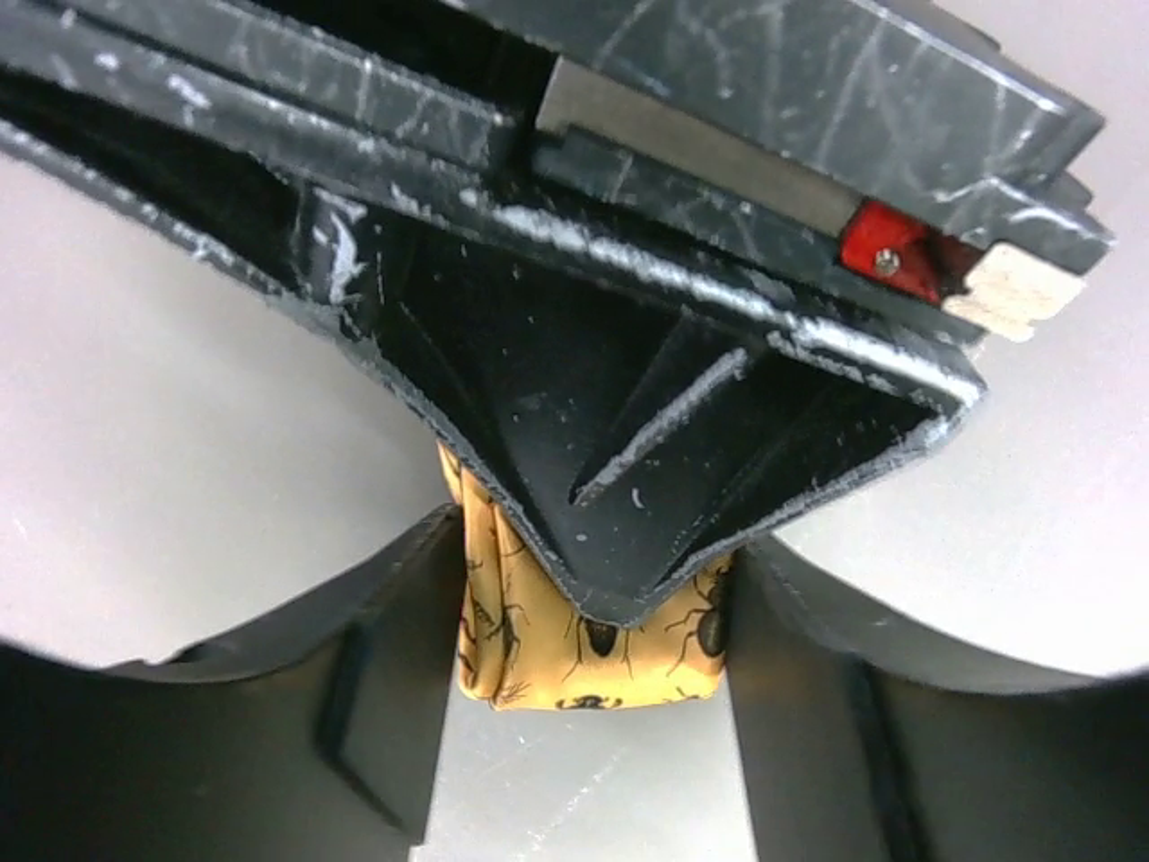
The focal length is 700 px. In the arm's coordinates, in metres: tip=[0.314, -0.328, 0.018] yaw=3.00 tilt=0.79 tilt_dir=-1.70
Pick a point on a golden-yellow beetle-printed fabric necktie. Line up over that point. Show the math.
Golden-yellow beetle-printed fabric necktie: at (532, 654)
Going straight down, the gripper lands at: (588, 522)
Gap right in the picture ~ -0.010 m
Gap up in the picture ~ -0.020 m
Picture right, in the arm's axes = (cos(yaw), sin(yaw)) = (cos(3.00), sin(3.00)) = (-0.990, 0.141)
Picture up, in the arm's axes = (-sin(yaw), cos(yaw)) = (-0.141, -0.990)
Move = gap right * picture right + gap up * picture up = -0.010 * (-0.990, 0.141) + (-0.020) * (-0.141, -0.990) = (0.013, 0.018) m
New position = tip + move = (0.314, -0.328) + (0.013, 0.018) = (0.327, -0.310) m
Length of the move = sqrt(0.013**2 + 0.018**2) = 0.022 m
Lined up to begin with (within 0.02 m)? 0.022 >= 0.02, so no
